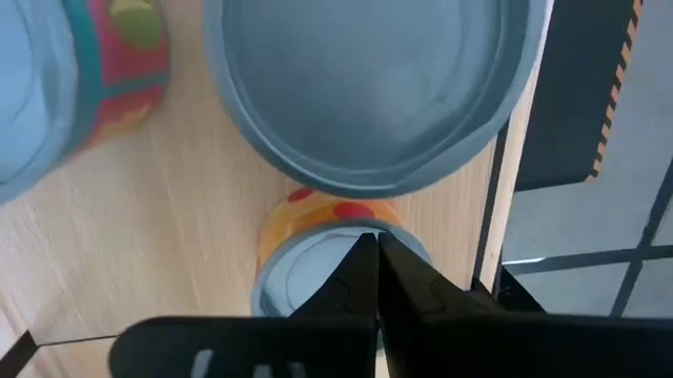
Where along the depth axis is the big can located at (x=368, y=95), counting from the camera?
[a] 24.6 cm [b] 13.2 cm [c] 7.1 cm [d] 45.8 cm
[c] 7.1 cm
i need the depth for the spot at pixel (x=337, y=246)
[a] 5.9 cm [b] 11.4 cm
[b] 11.4 cm
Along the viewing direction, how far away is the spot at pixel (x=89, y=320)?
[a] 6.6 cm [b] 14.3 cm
[b] 14.3 cm
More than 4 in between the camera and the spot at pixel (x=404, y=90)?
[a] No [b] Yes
[a] No
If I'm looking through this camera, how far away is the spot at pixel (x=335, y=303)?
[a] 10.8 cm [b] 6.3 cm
[b] 6.3 cm
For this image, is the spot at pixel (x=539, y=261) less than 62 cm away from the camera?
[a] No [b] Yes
[a] No
